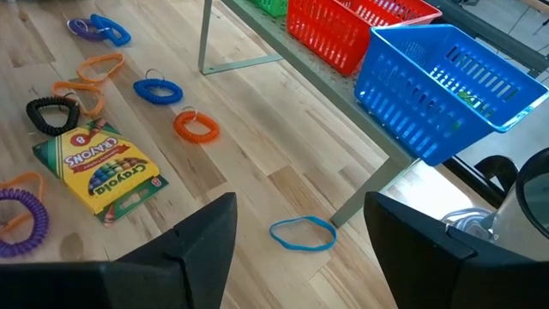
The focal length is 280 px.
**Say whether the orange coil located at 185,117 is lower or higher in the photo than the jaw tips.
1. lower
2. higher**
2

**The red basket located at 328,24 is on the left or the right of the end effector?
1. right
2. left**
1

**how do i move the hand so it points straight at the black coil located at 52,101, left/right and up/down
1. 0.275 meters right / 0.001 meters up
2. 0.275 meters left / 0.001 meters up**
2

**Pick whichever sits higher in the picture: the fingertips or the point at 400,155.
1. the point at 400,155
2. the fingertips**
1

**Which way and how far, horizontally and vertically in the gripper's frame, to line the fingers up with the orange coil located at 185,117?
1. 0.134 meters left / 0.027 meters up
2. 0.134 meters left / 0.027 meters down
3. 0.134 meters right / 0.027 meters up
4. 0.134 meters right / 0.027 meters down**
2

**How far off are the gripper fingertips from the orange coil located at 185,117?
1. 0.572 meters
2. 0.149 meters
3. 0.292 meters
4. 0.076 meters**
3

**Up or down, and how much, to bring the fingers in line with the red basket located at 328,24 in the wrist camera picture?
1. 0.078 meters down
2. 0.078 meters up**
2

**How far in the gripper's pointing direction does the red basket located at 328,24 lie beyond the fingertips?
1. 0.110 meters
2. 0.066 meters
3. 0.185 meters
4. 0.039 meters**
3

